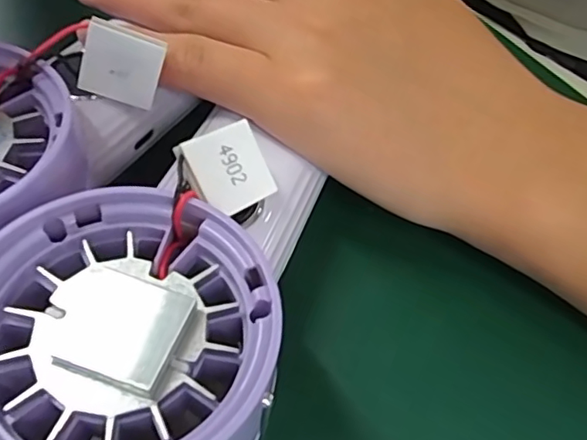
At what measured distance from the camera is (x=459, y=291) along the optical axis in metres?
0.189

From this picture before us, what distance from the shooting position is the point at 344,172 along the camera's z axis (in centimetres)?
16.1

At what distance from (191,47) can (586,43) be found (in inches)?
8.89

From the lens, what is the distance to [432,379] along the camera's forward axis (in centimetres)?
17.7

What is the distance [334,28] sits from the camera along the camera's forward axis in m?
0.157

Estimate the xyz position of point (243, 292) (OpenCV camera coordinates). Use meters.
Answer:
(-0.011, 0.016, 0.123)

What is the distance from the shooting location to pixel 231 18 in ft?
0.544

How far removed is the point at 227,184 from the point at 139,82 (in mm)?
46

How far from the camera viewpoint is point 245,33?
163mm

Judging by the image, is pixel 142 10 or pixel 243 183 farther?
pixel 142 10

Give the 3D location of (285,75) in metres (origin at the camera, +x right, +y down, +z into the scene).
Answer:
(-0.002, -0.040, 0.155)

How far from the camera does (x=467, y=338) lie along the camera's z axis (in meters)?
0.182

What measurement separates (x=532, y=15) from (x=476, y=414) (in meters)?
0.219

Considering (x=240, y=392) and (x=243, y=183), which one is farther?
(x=243, y=183)

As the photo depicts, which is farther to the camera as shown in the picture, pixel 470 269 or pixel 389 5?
pixel 470 269

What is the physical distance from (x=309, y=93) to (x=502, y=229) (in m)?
0.066

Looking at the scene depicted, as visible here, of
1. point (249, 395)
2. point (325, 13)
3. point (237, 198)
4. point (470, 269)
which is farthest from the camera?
point (470, 269)

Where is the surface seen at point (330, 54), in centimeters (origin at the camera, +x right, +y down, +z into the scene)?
(1.0, -4.5, 15.3)

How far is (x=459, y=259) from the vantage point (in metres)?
0.193

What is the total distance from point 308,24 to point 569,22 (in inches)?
7.57

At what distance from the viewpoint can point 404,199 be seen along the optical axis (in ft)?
0.533

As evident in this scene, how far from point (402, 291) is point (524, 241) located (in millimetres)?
50

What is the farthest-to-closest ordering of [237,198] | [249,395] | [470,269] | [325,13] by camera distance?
[470,269], [325,13], [237,198], [249,395]
